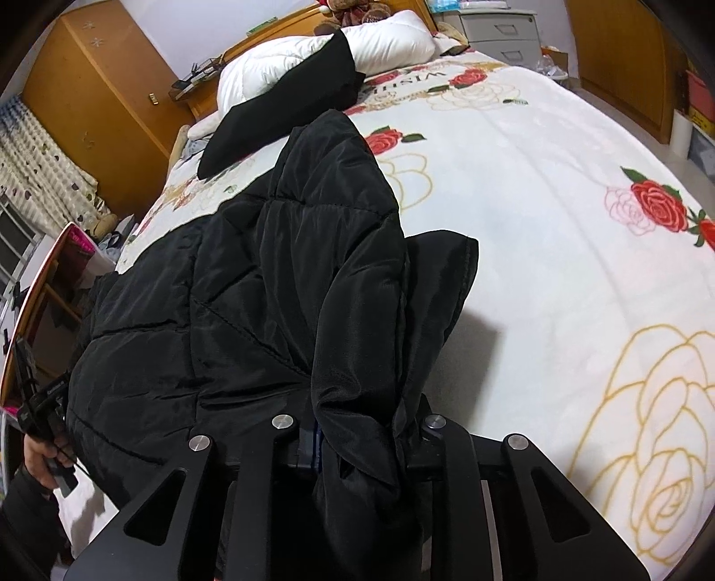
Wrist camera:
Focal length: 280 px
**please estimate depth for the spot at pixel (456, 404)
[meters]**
0.148 m

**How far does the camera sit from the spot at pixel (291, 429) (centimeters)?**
7.7 cm

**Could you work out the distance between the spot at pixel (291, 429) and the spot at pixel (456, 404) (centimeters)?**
10.9 cm

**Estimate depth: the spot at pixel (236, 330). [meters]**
0.165 m

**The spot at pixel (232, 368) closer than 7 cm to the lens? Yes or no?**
No

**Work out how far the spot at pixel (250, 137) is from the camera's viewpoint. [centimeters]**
59.5 cm

